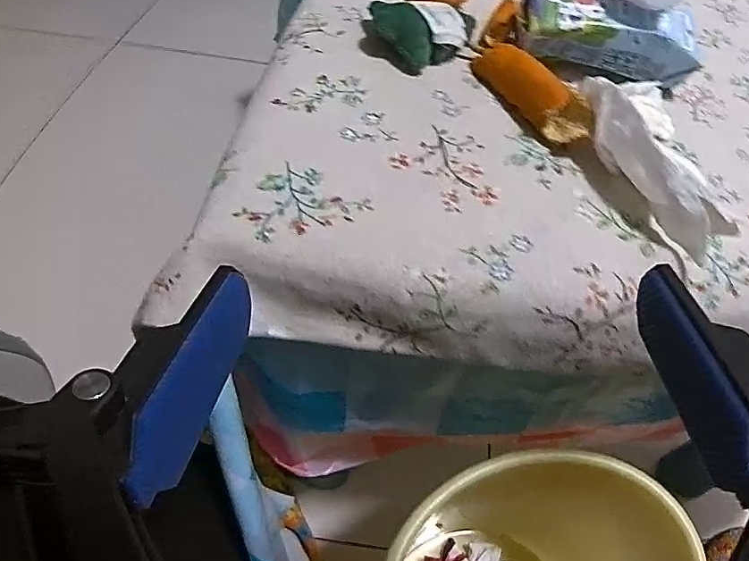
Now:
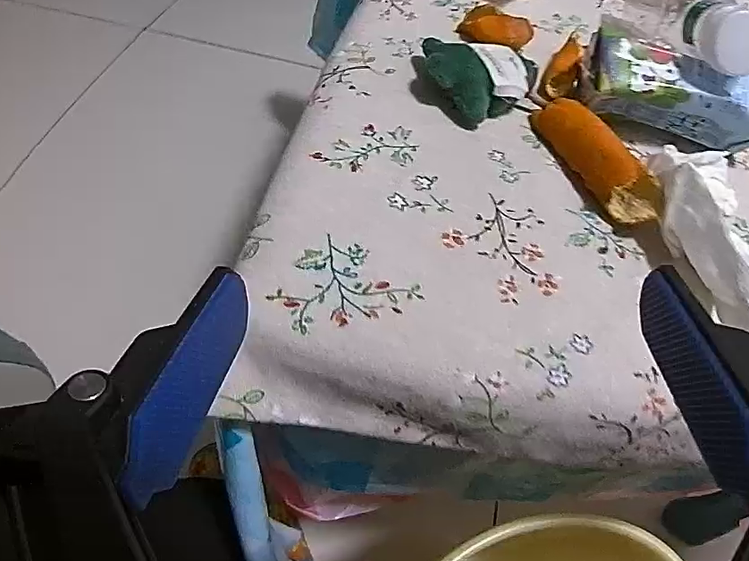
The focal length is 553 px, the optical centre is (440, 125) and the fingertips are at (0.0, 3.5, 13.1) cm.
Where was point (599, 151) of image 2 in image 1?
[531, 81]
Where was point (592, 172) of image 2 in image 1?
[526, 101]
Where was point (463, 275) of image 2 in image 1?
[409, 190]
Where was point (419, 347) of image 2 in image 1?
[369, 247]
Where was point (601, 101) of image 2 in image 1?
[535, 42]
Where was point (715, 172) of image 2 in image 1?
[649, 101]
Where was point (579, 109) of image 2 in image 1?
[513, 50]
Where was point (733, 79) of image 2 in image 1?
[658, 14]
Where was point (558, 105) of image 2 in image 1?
[494, 49]
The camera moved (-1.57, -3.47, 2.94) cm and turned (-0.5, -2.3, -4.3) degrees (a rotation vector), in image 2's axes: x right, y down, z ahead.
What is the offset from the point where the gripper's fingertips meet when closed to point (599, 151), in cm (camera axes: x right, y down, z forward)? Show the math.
Same point in image 1: (531, 81)
Lens distortion: small
With the camera's turn undone = (531, 81) rotated by (0.5, 2.3, 4.3) degrees = (557, 84)
Parallax in y = 84 − 151 = -67 px
Pixels from centre = 84 − 125 = -41 px
Depth = (focal length × move down − pixels from centre × move ahead) ÷ parallax = (553 × (-3.47) − (-41) × 2.94) ÷ (-67) = (-1918.91 − (-120.54)) ÷ (-67) = -1798.37 ÷ (-67) = 26.8 cm
Right of the camera ≈ 8.0 cm
Down from the camera ≈ 1.3 cm
From the fingertips = (right, down, depth) − fingertips = (8.0, 1.3, 26.8) − (0.0, 3.5, 13.1) = (8.0, -2.2, 13.7) cm
Would the fingertips close on that exact spot? no
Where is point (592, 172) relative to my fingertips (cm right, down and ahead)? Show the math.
Same point in image 1: (526, 101)
Lens distortion: small
With the camera's turn undone = (526, 101) rotated by (0.5, 2.3, 4.3) degrees = (551, 103)
Parallax in y = 103 − 172 = -69 px
Pixels from centre = 103 − 125 = -22 px
Depth = (focal length × move down − pixels from centre × move ahead) ÷ parallax = (553 × (-3.47) − (-22) × 2.94) ÷ (-69) = (-1918.91 − (-64.68)) ÷ (-69) = -1854.23 ÷ (-69) = 26.9 cm
Right of the camera ≈ 7.6 cm
Down from the camera ≈ 2.4 cm
From the fingertips = (right, down, depth) − fingertips = (7.6, 2.4, 26.9) − (0.0, 3.5, 13.1) = (7.6, -1.1, 13.8) cm
Would the fingertips close on that exact spot? no
